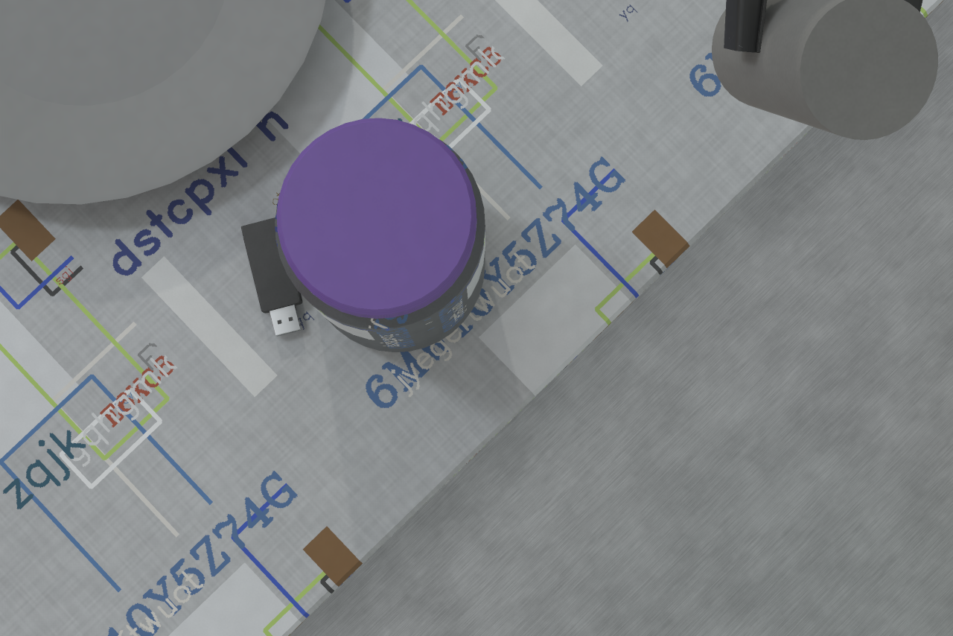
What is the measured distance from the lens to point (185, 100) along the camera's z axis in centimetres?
66.9

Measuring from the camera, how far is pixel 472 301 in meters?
0.632

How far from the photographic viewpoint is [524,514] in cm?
159.2

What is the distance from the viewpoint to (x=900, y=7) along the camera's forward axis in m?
0.309

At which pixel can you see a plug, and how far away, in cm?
(272, 277), 66.1 cm

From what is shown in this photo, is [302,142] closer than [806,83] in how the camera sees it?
No

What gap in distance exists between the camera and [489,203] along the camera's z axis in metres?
0.672

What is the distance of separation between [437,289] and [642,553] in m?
1.106

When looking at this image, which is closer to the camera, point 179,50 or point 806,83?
point 806,83

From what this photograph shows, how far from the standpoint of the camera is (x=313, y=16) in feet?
2.160

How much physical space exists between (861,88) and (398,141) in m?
0.253

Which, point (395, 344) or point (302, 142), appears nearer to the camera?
point (395, 344)

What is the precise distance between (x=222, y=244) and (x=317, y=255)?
15.0 cm

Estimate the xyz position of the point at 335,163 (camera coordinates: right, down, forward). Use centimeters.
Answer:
(-5.3, -5.8, 53.7)

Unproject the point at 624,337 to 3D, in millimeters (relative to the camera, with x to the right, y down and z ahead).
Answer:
(165, 22, 1612)

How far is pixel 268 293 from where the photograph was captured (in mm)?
661

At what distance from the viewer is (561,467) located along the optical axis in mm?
1597

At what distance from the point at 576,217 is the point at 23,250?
10.17 inches
